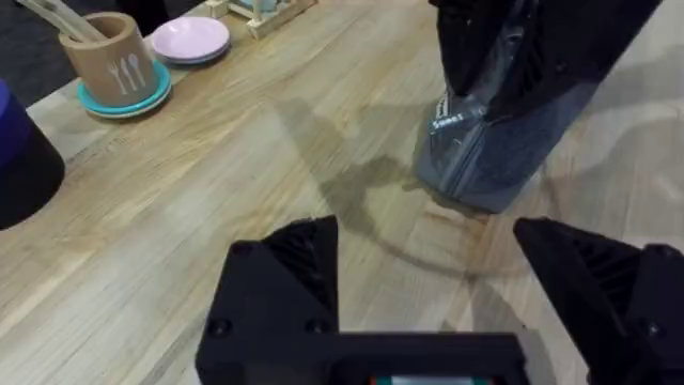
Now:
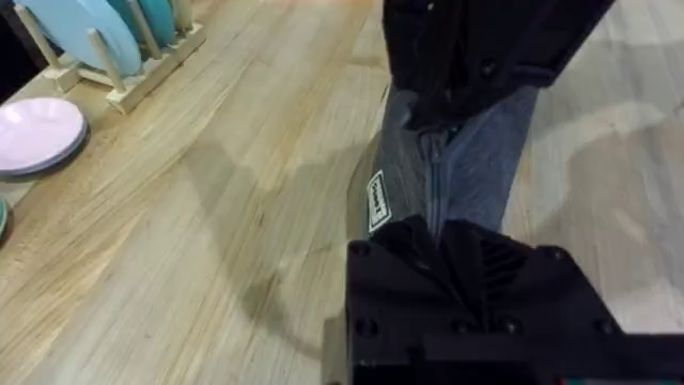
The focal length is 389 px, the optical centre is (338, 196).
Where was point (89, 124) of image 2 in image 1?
[230, 41]
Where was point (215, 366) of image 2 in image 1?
[295, 205]
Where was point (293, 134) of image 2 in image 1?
[382, 71]
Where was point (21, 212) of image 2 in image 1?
[178, 89]
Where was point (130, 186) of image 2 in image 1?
[254, 86]
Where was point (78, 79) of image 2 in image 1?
[228, 11]
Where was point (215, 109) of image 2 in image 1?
[324, 46]
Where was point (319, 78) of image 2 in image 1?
[412, 36]
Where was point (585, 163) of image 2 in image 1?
[640, 134]
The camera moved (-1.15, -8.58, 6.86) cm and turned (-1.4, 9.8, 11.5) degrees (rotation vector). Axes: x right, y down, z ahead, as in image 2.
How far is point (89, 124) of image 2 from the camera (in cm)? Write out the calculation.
Match in image 1: (230, 41)
Lens distortion: small
With the camera's turn undone = (230, 41) rotated by (1.4, -9.8, -11.5) degrees = (120, 52)
Disparity in y = 52 - 124 = -72 px
Pixels from centre = 52 - 196 = -144 px
Depth = (focal length · move down - pixels from centre · move ahead) / disparity = (389 · (-8.58) - (-144) · 6.86) / (-72) = (-3337.62 - (-987.84)) / (-72) = -2349.78 / (-72) = 32.6 cm
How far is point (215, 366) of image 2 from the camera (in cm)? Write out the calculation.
Match in image 1: (295, 205)
Lens distortion: small
With the camera's turn undone = (295, 205) rotated by (1.4, -9.8, -11.5) degrees = (228, 211)
Disparity in y = 211 - 366 = -155 px
Pixels from centre = 211 - 196 = 15 px
Depth = (focal length · move down - pixels from centre · move ahead) / disparity = (389 · (-8.58) - 15 · 6.86) / (-155) = (-3337.62 - 102.9) / (-155) = -3440.52 / (-155) = 22.2 cm
